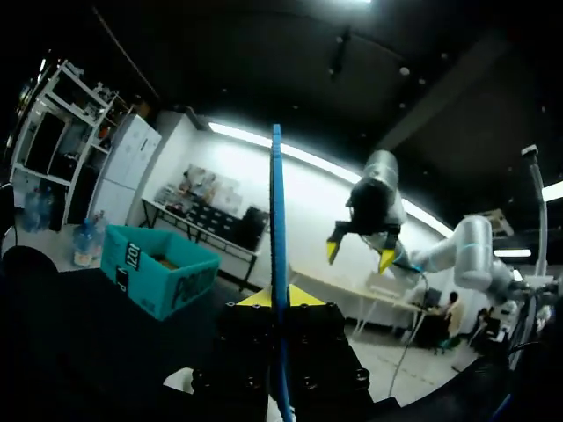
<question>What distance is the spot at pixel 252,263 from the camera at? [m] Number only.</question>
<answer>2.97</answer>
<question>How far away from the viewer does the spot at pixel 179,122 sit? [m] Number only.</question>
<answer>2.83</answer>
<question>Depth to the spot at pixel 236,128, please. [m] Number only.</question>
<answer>2.86</answer>
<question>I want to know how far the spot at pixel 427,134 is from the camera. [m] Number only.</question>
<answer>1.97</answer>
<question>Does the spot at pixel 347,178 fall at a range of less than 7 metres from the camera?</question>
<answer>Yes.</answer>
